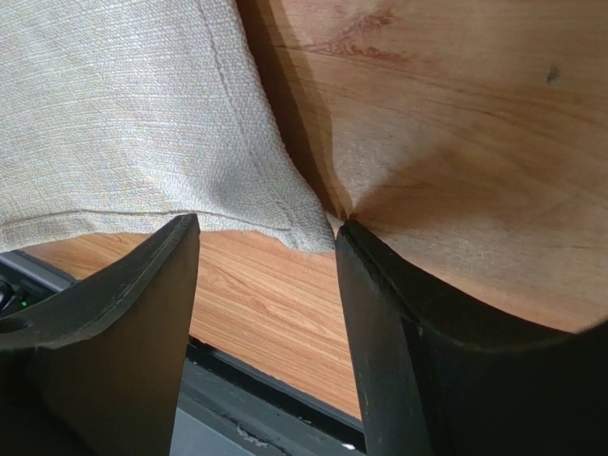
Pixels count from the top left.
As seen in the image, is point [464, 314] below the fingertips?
yes
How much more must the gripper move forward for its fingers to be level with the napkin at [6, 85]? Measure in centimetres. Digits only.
5.0
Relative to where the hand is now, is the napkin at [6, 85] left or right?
left
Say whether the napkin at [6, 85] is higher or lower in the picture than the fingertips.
higher
